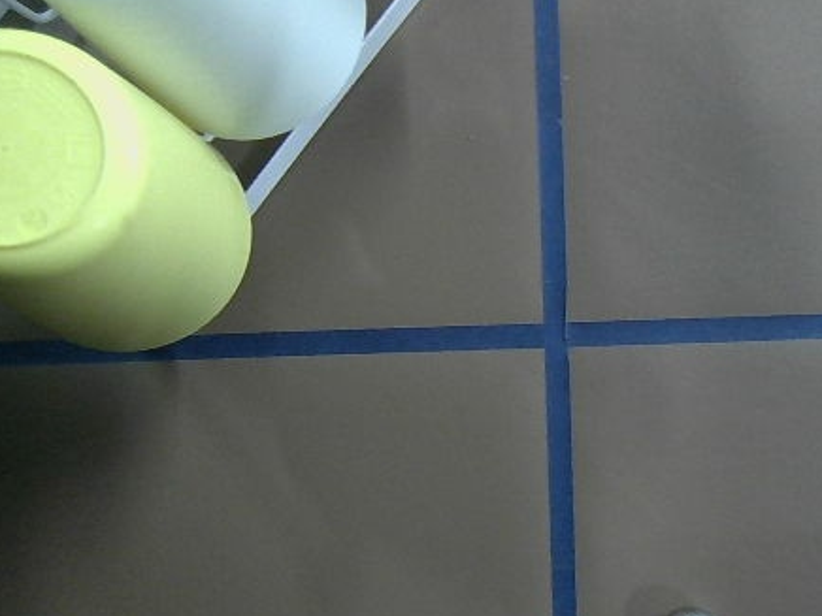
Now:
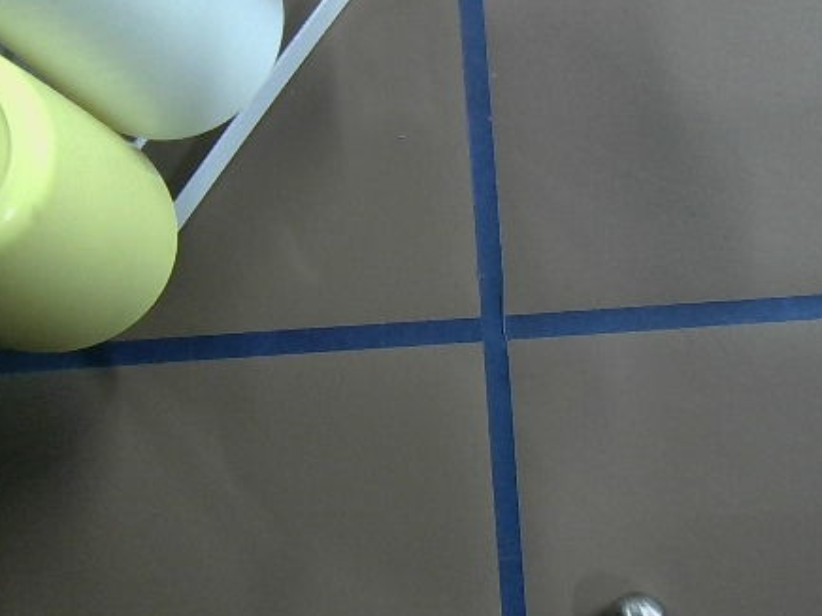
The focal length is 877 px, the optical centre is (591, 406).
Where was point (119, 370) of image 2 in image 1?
[180, 364]
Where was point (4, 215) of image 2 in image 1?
[95, 224]
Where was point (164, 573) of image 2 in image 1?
[219, 567]
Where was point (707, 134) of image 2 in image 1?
[781, 144]
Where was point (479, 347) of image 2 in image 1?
[540, 353]
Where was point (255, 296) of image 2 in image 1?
[318, 294]
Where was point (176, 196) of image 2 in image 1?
[246, 195]
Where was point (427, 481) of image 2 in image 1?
[483, 486]
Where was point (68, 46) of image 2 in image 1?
[158, 48]
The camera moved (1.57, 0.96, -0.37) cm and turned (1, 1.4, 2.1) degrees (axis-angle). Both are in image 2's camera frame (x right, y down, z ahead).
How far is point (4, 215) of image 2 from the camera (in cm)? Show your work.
Same point in image 1: (95, 224)
Lens distortion: small
Corrected for the turn = (95, 224) rotated by (-1, -1.4, -2.1) degrees = (62, 256)
Disparity in x = 62 - 4 = 58 px
Pixels from centre = 62 - 591 = -529 px
Depth = (focal length * move right - pixels from centre * move ahead) / disparity = (877 * 1.57 - (-529) * (-0.37)) / 58 = (1376.89 - 195.73) / 58 = 1181.16 / 58 = 20.4 cm
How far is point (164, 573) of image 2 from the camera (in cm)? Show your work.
Same point in image 1: (219, 567)
Lens distortion: small
Corrected for the turn = (219, 567) rotated by (-1, -1.4, -2.1) degrees = (199, 599)
Disparity in x = 199 - 164 = 35 px
Pixels from centre = 199 - 591 = -392 px
Depth = (focal length * move right - pixels from centre * move ahead) / disparity = (877 * 1.57 - (-392) * (-0.37)) / 35 = (1376.89 - 145.04) / 35 = 1231.85 / 35 = 35.2 cm
